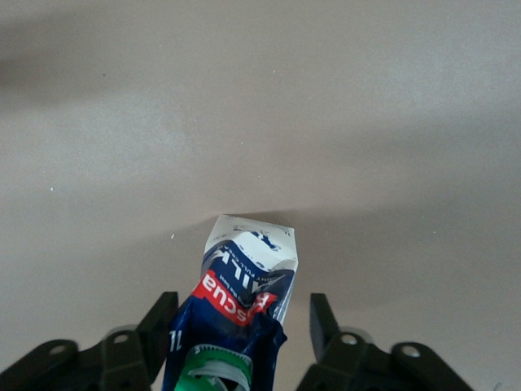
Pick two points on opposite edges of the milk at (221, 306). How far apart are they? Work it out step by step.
True size ~ 4.9 cm
Edges: (185, 301), (284, 317)
Size in the image = sqrt((284 - 185)**2 + (317 - 301)**2) = 100 px
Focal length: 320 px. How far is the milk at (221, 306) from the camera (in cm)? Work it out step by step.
Distance from the camera = focal length * true size / size in the image = 320 * 4.9 / 100 = 15.7 cm
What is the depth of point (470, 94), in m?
0.283
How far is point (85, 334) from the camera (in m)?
0.345
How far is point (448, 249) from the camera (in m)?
0.312
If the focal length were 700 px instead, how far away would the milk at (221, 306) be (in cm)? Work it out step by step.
Distance from the camera = focal length * true size / size in the image = 700 * 4.9 / 100 = 34.3 cm
